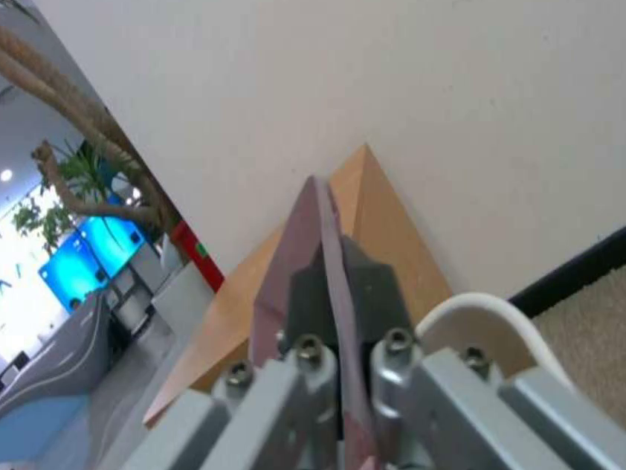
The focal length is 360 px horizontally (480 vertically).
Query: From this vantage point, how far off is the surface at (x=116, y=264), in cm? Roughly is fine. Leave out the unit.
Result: 595
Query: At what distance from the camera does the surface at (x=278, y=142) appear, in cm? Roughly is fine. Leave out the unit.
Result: 74
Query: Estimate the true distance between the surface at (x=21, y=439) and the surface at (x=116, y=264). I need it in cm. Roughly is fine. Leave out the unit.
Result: 213
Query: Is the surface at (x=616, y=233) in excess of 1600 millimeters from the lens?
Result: No
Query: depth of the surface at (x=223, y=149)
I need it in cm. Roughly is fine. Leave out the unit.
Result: 77
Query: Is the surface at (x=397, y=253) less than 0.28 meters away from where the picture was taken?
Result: No
